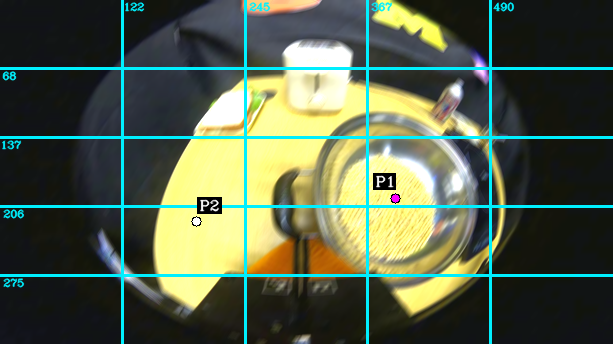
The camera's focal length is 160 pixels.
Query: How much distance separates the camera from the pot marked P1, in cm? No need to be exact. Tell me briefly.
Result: Estimated at 20 cm.
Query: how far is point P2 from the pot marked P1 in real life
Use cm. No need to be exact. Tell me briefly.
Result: 30 cm
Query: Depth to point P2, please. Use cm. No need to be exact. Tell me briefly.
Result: 17 cm or so.
